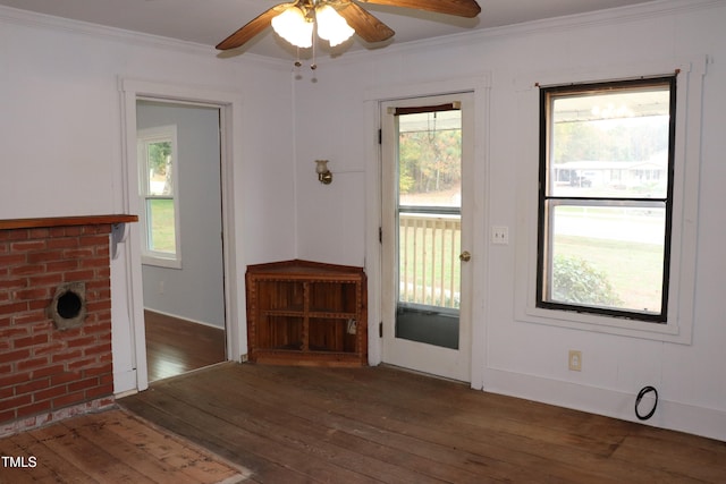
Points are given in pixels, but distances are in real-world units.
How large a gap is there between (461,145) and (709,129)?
1486 mm

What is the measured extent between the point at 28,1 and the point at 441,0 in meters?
2.39

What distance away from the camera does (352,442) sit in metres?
3.25

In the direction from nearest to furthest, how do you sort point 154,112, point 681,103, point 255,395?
point 681,103, point 255,395, point 154,112

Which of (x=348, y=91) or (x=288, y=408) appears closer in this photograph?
(x=288, y=408)

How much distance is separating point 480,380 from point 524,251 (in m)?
0.95

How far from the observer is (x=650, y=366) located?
3.42 meters

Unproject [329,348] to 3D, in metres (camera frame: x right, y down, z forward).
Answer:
(-0.27, 0.86, 4.81)

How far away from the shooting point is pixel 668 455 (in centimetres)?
307

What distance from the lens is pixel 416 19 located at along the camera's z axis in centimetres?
361

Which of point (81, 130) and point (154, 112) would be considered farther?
point (154, 112)

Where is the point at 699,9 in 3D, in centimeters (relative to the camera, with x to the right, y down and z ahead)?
(178, -123, 313)

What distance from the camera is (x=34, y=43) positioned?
346 cm

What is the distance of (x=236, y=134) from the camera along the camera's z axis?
14.8 feet

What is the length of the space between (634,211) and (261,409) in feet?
8.36

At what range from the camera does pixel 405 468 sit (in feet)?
9.64

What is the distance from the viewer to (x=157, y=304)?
6270 millimetres

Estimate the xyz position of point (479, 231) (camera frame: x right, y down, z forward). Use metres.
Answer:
(0.78, -0.07, 3.99)

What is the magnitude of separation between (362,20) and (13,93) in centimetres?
221

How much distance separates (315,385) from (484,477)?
5.23 feet

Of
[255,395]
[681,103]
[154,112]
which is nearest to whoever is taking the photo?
[681,103]

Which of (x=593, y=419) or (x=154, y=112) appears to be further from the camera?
(x=154, y=112)

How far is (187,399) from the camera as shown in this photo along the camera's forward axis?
3.90 m
